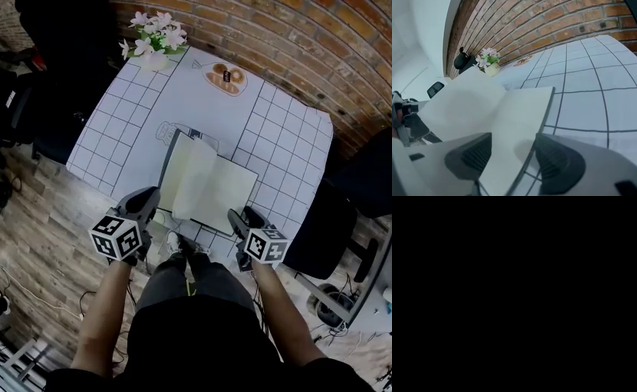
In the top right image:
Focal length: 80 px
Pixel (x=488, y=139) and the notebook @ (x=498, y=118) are 9.0 cm apart.
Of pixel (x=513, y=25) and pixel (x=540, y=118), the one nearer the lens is pixel (x=540, y=118).
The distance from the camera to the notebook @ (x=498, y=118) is 19.1 cm.
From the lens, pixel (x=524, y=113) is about 15.7 cm away.
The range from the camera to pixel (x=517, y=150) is 11.1 cm.
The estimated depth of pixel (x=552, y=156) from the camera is 7.0 cm.
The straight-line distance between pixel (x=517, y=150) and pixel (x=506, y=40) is 65.0 cm.
